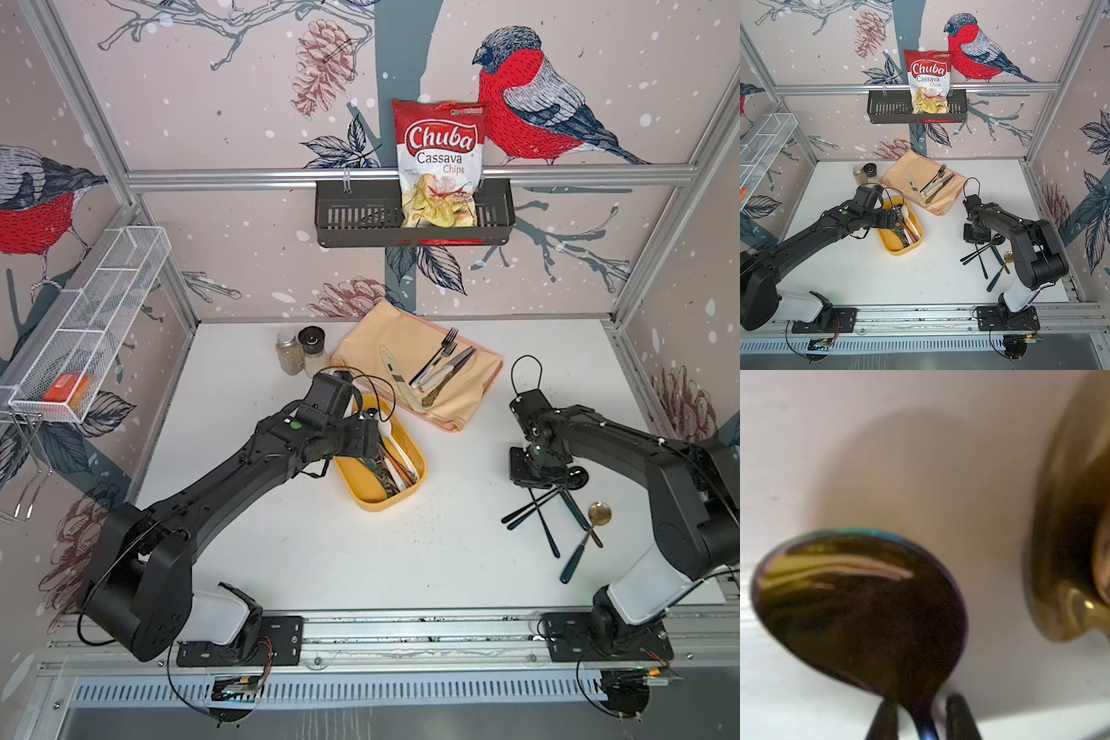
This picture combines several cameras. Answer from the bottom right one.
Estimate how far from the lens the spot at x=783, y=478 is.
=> 0.067 metres
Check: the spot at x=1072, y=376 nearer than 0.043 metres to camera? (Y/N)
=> N
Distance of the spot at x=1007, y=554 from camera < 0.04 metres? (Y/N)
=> N
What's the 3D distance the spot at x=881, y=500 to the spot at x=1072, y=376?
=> 0.040 metres
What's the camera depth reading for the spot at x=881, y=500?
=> 0.070 metres
